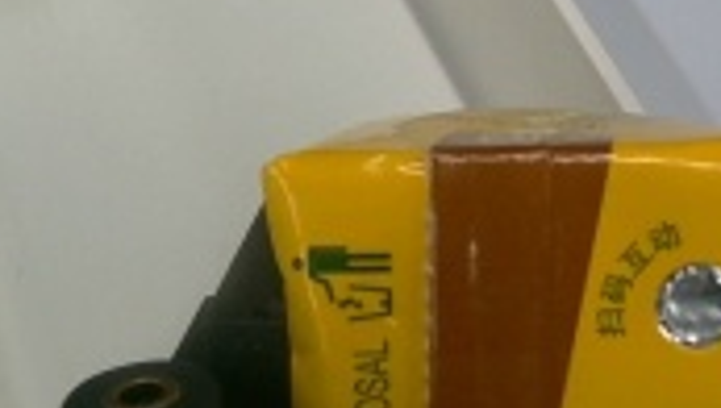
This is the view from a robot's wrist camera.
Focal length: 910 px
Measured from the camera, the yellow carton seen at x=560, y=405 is 71 millimetres away.
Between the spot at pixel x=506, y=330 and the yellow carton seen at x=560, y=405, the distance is 8 millimetres.
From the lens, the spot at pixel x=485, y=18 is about 286 millimetres away.
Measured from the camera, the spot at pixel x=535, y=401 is 71 millimetres away.
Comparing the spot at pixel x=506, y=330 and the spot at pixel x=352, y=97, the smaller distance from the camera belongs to the spot at pixel x=506, y=330.
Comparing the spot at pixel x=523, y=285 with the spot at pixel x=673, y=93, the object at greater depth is the spot at pixel x=673, y=93.
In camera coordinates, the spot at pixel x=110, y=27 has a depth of 343 millimetres.
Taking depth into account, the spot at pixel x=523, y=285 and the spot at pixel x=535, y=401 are 10 millimetres apart.
